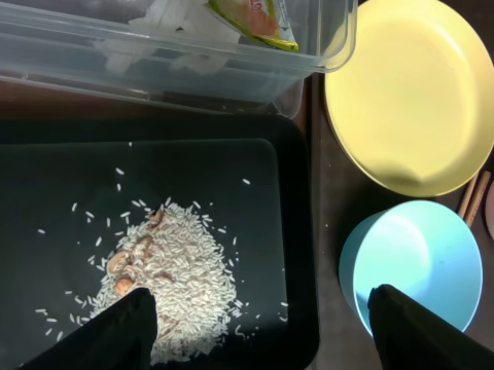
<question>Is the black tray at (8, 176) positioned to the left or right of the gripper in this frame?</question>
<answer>Pretty sure it's left.</answer>
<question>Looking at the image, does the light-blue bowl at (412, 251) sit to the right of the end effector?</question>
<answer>Yes.</answer>
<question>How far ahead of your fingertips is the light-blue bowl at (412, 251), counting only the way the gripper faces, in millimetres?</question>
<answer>168 mm or so.</answer>
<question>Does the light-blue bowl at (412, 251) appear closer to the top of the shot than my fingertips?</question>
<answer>Yes.</answer>
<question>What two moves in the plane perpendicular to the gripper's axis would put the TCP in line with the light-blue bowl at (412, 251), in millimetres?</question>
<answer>It's 135 mm right and 109 mm down.</answer>
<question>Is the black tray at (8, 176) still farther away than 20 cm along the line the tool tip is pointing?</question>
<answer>No.</answer>
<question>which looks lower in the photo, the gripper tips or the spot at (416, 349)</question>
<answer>The spot at (416, 349) is lower in the photo.</answer>
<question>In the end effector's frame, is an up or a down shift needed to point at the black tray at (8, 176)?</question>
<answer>Shift down.</answer>
